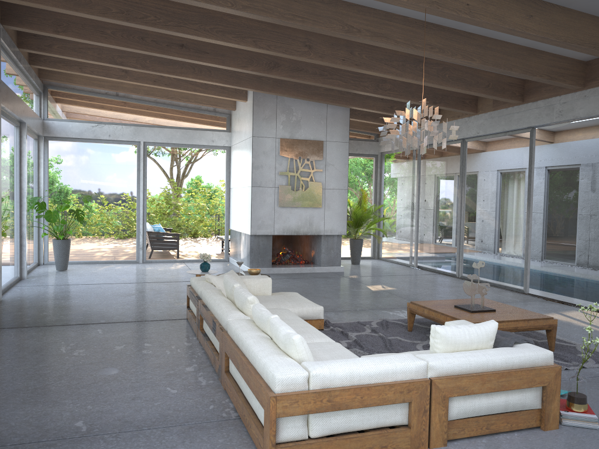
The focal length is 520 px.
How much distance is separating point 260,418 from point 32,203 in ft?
26.9

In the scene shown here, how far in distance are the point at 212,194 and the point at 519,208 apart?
6.59 meters

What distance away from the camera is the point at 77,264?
11.0 metres

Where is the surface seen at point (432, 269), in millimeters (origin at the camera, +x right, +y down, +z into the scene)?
(2867, 977, 11175)

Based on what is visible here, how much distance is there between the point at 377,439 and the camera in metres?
2.96

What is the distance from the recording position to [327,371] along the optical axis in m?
2.88

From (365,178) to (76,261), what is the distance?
7063 mm

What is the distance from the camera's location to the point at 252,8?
576 centimetres

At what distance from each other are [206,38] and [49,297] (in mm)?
4242

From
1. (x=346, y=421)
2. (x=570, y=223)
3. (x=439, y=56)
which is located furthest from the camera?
(x=570, y=223)

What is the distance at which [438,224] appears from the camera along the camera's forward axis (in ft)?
36.1

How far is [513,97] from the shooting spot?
8376mm

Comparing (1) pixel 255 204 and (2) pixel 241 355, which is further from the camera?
(1) pixel 255 204

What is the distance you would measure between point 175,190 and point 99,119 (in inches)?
86.5

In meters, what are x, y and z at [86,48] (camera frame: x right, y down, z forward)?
(-3.47, -2.87, 8.46)

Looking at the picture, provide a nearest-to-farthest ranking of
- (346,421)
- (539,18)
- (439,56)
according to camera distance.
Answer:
(346,421)
(539,18)
(439,56)

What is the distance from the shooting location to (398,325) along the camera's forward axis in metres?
6.10

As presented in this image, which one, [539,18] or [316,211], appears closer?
[539,18]

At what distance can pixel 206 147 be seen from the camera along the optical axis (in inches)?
466

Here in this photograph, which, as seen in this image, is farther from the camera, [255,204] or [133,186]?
[133,186]

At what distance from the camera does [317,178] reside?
34.5 feet

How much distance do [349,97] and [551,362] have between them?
7.44m

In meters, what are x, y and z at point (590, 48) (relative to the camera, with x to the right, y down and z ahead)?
(3.27, -1.98, 5.83)
